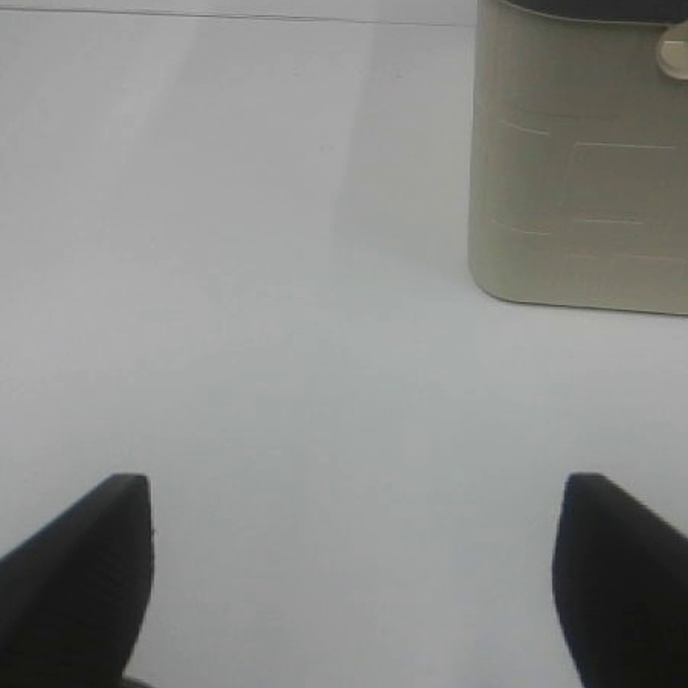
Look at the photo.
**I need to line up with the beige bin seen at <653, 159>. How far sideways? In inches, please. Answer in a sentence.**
I need to move sideways to line up with the beige bin seen at <653, 159>, and the move is 5.8 inches right.

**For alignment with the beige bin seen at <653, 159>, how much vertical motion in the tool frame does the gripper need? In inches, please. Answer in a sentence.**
Relative to where the jaws point in the wrist view, the beige bin seen at <653, 159> is 0.8 inches up.

